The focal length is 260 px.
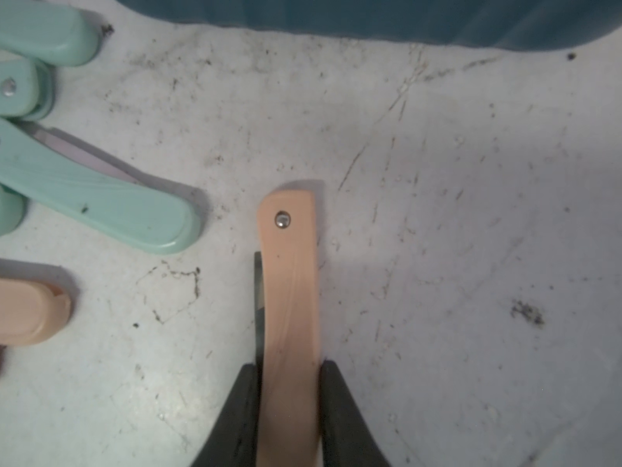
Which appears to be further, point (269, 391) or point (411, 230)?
point (411, 230)

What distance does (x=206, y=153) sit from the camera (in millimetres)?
103

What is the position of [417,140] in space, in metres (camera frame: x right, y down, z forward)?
(0.042, -0.035, 0.109)

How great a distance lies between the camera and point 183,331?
0.097 metres

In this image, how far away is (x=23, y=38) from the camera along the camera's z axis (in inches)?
3.65

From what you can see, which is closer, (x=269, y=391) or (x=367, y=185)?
(x=269, y=391)

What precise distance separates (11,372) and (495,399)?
184 millimetres

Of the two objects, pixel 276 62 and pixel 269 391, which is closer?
pixel 269 391

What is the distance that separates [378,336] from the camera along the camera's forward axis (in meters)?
0.102

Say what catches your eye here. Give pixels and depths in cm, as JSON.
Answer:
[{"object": "pink knife", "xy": [291, 291], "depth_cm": 9.1}]

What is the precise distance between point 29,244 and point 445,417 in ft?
0.568

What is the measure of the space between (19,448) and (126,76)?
0.143 metres

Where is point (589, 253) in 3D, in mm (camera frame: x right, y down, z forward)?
(104, 7, 110)

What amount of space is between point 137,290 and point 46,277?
38 mm

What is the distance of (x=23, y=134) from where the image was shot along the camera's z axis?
3.56 inches

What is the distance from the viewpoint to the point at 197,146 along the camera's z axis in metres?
0.103

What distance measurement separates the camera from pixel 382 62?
111 millimetres

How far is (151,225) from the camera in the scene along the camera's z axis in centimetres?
9.0
